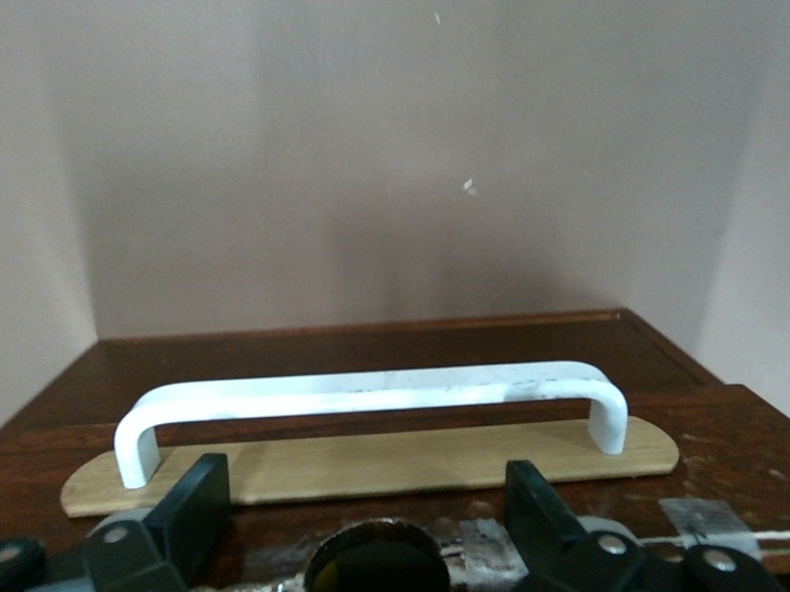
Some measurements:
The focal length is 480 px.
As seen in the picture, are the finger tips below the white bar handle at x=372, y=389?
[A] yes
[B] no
[A]
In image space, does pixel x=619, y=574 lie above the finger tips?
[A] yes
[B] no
[B]
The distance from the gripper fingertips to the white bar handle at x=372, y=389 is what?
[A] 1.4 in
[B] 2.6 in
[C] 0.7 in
[A]
